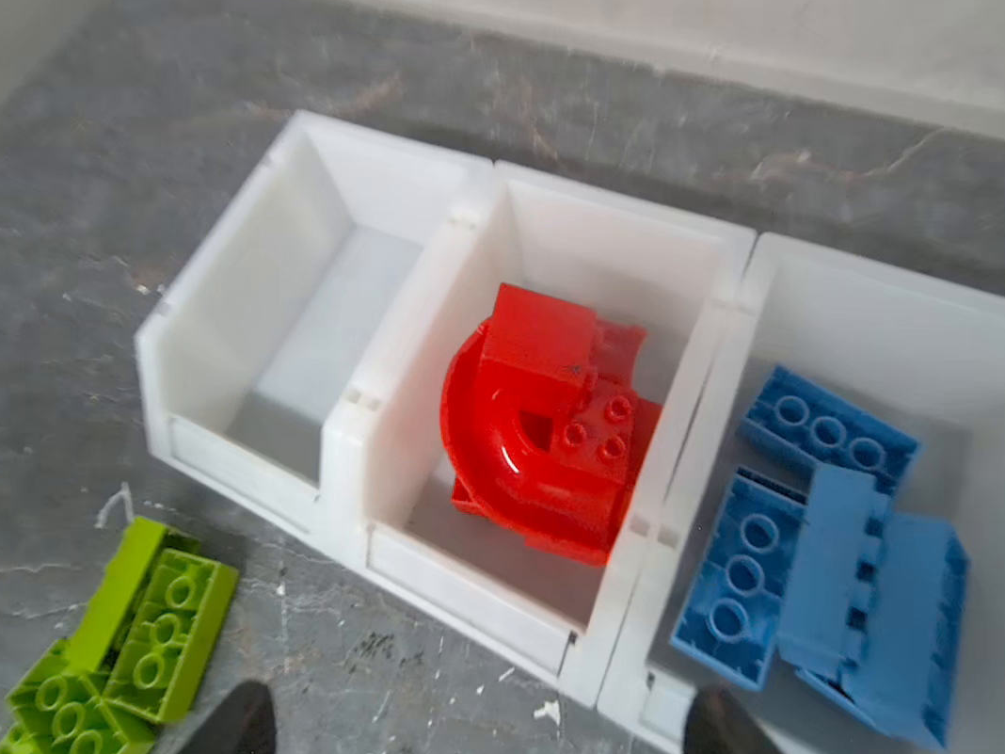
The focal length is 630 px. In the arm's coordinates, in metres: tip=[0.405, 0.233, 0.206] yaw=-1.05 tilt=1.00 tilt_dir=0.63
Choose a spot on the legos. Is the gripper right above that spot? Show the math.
Legos: at (537, 372)
Spot straight below the gripper: (562, 724)
Offset right in the image ≈ 0.005 m, after correcting for the viewing angle (in raw pixels, the point is left of the landing spot)
Offset up in the image ≈ 0.102 m
Image right, in the arm's axes = (cos(yaw), sin(yaw)) = (cos(-1.05), sin(-1.05)) = (0.498, -0.867)
Image up, in the arm's axes = (-sin(yaw), cos(yaw)) = (0.867, 0.498)
Move = offset right * image right + offset up * image up = 0.005 * (0.498, -0.867) + 0.102 * (0.867, 0.498) = (0.091, 0.046) m
Goal = tip + move = (0.405, 0.233) + (0.091, 0.046) = (0.496, 0.279) m
Length of the move = sqrt(0.091^2 + 0.046^2) = 0.102 m
Lined up (within 0.02 m)? 0.102 >= 0.02, so no
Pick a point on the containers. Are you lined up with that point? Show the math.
Containers: at (606, 216)
Spot straight below the gripper: (562, 724)
Offset right in the image ≈ 0.036 m
Offset up in the image ≈ 0.182 m
Image right, in the arm's axes = (cos(yaw), sin(yaw)) = (cos(-1.05), sin(-1.05)) = (0.498, -0.867)
Image up, in the arm's axes = (-sin(yaw), cos(yaw)) = (0.867, 0.498)
Move = offset right * image right + offset up * image up = 0.036 * (0.498, -0.867) + 0.182 * (0.867, 0.498) = (0.176, 0.059) m
Goal = tip + move = (0.405, 0.233) + (0.176, 0.059) = (0.581, 0.292) m
Length of the move = sqrt(0.176^2 + 0.059^2) = 0.186 m
Lined up (within 0.02 m)? 0.186 >= 0.02, so no
